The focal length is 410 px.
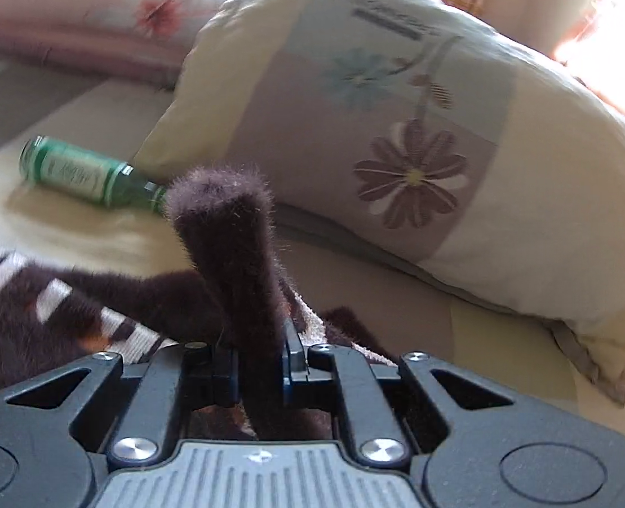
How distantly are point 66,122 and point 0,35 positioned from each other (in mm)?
344

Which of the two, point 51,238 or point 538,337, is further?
point 538,337

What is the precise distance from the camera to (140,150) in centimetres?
42.4

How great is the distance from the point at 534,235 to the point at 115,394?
39.2cm

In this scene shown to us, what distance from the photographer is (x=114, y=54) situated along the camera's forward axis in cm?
56.1

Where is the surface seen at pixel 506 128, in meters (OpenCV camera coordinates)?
(0.191, -0.116, 0.363)

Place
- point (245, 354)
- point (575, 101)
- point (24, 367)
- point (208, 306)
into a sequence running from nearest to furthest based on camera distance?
point (245, 354) → point (24, 367) → point (208, 306) → point (575, 101)

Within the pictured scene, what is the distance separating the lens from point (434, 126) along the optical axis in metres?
0.36

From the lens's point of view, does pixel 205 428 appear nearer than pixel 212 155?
Yes

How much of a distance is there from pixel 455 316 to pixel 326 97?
25.2 cm

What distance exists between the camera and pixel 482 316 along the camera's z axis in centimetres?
42.9

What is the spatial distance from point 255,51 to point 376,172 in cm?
16.7

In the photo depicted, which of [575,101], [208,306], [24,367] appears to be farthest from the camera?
[575,101]

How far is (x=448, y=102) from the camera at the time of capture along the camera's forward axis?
363 mm

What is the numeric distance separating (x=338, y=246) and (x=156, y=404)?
14.55 inches

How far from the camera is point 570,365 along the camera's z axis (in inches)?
16.10

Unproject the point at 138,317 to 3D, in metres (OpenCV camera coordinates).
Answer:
(-0.128, 0.049, 0.293)

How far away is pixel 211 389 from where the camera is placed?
9.3 cm

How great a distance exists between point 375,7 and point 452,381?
0.40 metres

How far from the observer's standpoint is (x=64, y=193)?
1.279 ft

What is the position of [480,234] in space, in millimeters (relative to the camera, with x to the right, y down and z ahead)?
(160, -17, 378)

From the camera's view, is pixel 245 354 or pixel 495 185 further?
pixel 495 185

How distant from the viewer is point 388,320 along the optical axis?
0.39 m
